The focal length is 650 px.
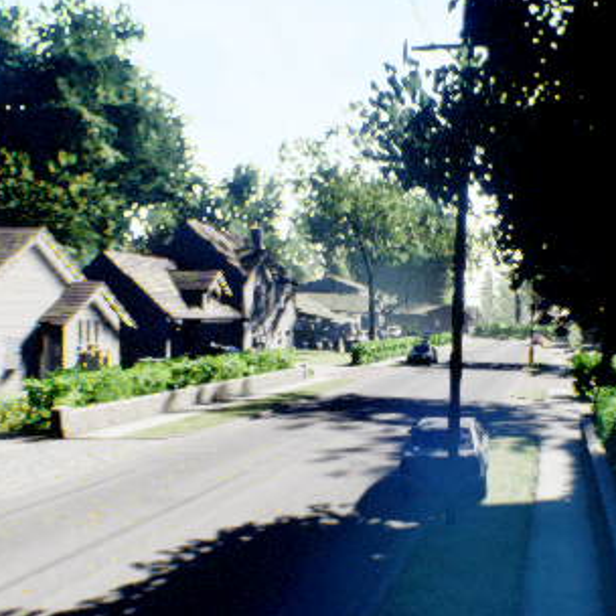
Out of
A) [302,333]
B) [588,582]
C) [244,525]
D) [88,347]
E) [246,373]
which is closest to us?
[588,582]

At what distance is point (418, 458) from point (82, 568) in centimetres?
658

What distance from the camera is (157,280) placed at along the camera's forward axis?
159 ft

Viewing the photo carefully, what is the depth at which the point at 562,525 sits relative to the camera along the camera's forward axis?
1184cm

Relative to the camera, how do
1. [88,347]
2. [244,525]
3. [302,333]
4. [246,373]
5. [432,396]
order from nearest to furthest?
1. [244,525]
2. [432,396]
3. [246,373]
4. [88,347]
5. [302,333]

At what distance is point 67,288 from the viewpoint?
36231 mm

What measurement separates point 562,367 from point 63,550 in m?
48.4

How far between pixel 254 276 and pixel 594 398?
38.3m

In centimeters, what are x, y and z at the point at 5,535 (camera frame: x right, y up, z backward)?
(-528, -411, -1222)

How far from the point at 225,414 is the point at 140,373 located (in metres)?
3.48

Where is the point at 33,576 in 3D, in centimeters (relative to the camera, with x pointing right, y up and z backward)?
(-409, -412, -1033)

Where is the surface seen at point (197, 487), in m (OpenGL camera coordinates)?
(-2.49, -4.22, -15.37)

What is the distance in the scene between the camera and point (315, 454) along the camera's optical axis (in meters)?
18.8

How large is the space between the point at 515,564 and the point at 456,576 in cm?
116

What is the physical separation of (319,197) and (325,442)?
45.9m

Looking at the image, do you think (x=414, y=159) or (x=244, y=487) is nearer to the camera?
(x=414, y=159)

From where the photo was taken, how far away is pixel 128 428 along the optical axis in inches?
889

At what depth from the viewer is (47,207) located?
68.5 meters

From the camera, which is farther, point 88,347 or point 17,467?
point 88,347

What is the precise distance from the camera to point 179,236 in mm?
56985

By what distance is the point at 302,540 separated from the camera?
38.3ft

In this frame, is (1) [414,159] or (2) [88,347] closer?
(1) [414,159]

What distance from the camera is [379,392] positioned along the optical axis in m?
34.4
